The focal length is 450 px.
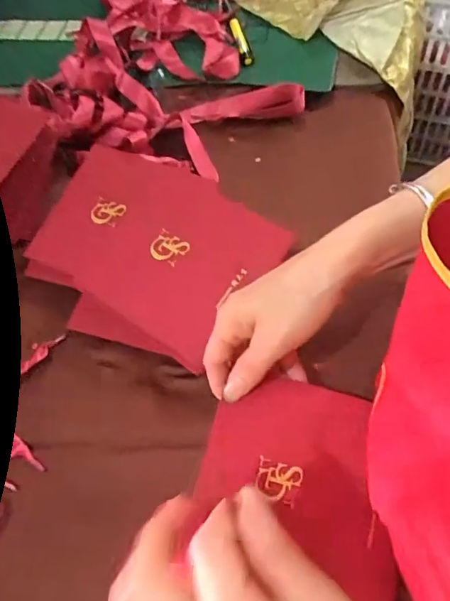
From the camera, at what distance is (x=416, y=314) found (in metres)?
0.245

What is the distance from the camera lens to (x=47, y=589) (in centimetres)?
32.0

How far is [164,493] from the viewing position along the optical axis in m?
0.336

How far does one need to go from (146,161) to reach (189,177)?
54mm

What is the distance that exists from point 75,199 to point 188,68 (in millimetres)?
205

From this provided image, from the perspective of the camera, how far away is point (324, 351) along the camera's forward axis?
0.358 meters

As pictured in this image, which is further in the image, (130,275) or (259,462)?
(130,275)

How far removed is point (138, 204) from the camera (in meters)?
0.424

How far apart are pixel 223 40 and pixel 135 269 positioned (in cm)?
32.7

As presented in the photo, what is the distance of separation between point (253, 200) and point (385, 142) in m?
0.161

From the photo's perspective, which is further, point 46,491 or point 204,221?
point 204,221

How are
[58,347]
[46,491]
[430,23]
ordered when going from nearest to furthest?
[46,491] < [58,347] < [430,23]

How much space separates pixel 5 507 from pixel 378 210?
34.8 centimetres

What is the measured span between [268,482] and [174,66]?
0.458m

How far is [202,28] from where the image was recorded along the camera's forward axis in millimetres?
531

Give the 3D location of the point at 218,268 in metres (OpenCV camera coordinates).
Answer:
(-0.006, -0.027, 0.378)

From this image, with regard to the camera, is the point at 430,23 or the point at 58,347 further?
the point at 430,23

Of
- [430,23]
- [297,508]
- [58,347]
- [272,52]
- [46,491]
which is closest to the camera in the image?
[297,508]

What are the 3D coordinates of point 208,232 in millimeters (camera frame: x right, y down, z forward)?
(-15, -59, 392)

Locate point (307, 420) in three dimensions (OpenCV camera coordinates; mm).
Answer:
(57, 83, 311)

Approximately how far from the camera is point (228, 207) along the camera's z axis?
15.80 inches

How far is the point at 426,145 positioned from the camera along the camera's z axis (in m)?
1.004

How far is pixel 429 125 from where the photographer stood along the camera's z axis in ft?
3.196
